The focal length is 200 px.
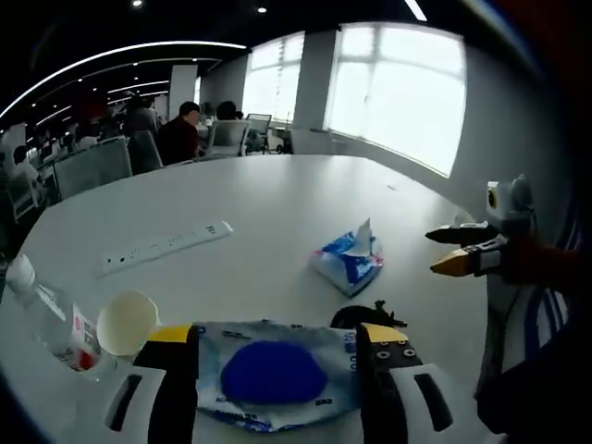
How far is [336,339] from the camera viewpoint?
21.0cm

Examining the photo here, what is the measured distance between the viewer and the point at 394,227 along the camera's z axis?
1.585ft

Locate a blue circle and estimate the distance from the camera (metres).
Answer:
[273,375], 0.176 metres

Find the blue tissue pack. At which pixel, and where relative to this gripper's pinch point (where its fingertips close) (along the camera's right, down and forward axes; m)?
(348, 262), offset (0.101, -0.004, 0.184)

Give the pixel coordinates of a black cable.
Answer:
[365, 314]

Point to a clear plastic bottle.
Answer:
(42, 319)

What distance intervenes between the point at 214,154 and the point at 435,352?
226.4 cm

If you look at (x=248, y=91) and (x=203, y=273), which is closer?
(x=203, y=273)

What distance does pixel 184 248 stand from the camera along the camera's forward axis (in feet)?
1.130

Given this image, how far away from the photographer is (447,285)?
1.040 ft

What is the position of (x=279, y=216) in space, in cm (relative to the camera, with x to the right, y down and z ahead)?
(-1.9, -4.0, 46.5)

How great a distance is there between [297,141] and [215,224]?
1203 millimetres

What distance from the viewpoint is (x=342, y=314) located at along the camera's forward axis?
25.8 centimetres

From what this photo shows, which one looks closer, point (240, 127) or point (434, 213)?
point (434, 213)

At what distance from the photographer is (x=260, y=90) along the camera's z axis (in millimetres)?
3384

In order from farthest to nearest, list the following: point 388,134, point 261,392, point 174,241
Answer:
point 388,134 → point 174,241 → point 261,392

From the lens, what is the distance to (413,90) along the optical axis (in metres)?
1.400

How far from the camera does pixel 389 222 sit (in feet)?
1.640

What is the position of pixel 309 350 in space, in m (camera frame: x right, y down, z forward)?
(0.025, 0.137, 0.202)

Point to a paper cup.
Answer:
[126,322]

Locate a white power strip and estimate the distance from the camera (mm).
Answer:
(166, 247), 341 mm

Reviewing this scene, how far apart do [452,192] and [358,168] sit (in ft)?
4.736

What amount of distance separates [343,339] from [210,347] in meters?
0.160
